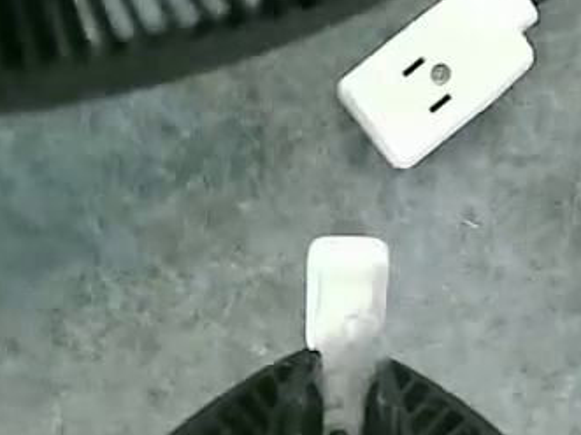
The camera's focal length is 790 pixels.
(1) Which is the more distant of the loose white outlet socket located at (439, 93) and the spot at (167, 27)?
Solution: The loose white outlet socket located at (439, 93)
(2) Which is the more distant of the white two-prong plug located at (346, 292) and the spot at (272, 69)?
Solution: The spot at (272, 69)
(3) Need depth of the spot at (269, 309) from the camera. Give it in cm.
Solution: 24.7cm
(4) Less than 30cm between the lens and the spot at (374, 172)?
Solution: Yes
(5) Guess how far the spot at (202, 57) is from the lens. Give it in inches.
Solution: 3.3in
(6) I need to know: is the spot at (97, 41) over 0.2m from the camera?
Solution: No
